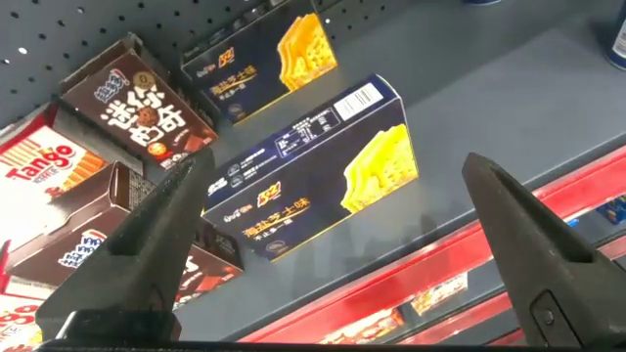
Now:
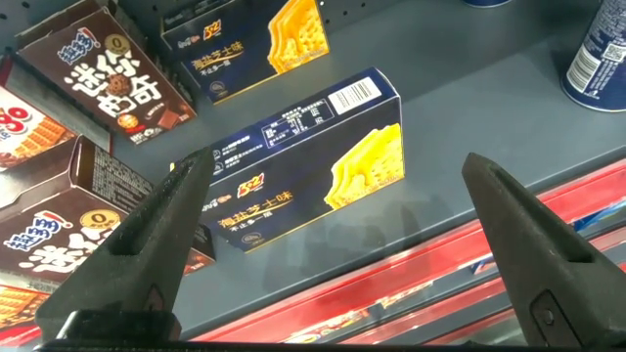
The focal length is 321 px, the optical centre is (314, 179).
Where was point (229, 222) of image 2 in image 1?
[252, 231]
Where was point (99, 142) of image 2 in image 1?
[133, 168]
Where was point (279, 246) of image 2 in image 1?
[303, 253]
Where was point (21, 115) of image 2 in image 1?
[66, 152]
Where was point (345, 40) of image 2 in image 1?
[352, 52]
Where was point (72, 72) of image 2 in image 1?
[107, 109]
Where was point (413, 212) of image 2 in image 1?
[429, 211]
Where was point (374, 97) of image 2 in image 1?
[376, 101]
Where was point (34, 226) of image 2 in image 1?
[82, 244]
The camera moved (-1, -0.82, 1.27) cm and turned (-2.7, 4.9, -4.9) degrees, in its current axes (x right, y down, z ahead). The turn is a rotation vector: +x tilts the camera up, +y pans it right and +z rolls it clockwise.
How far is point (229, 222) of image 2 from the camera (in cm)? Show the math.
Same point in image 1: (252, 231)
Lens distortion: small
Without the rotation = (252, 231) rotated by (2.7, -4.9, 4.9) degrees = (220, 210)
Shift in y = 210 - 222 = -12 px
Pixels from centre = 210 - 179 = 31 px
Depth = (focal length · move down - pixels from centre · move ahead) / shift = (321 · (-0.82) - 31 · 1.27) / (-12) = (-263.22 - 39.37) / (-12) = -302.59 / (-12) = 25.2 cm
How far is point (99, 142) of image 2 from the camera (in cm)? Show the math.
Same point in image 1: (133, 168)
Lens distortion: small
Without the rotation = (133, 168) rotated by (2.7, -4.9, 4.9) degrees = (96, 134)
Shift in y = 134 - 142 = -8 px, too small to triangulate
Depth ≈ 39.2 cm
